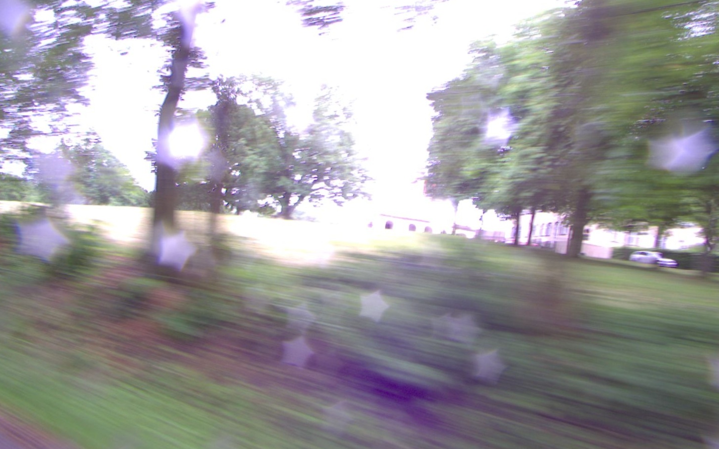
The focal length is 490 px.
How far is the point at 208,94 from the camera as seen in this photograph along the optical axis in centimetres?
620

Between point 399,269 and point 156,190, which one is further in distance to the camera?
point 156,190

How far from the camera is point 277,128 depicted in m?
71.2

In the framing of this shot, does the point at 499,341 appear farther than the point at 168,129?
No

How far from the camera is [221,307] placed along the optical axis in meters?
5.83

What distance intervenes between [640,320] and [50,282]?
853 centimetres

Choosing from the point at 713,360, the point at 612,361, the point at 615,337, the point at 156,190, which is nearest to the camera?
the point at 713,360

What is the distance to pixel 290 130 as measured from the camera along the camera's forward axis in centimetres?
6663

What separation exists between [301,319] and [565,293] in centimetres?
276

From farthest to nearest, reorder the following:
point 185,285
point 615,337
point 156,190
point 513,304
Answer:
point 156,190
point 185,285
point 513,304
point 615,337

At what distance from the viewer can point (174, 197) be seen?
6.90 m

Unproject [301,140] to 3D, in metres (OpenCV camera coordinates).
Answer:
(-8.15, -11.48, 71.59)

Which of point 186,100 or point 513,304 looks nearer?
point 513,304

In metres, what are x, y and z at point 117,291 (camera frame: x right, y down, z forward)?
(-3.44, 0.93, 7.17)

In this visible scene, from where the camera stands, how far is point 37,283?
8.34m

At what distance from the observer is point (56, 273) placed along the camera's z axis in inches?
325

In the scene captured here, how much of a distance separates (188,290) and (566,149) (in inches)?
185

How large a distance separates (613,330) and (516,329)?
3.06 feet

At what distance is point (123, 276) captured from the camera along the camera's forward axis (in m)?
7.49

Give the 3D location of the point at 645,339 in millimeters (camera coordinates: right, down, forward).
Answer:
(2642, 1023, 4324)

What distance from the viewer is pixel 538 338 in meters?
4.45

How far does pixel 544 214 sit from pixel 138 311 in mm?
5133

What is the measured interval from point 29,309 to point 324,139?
6186 centimetres
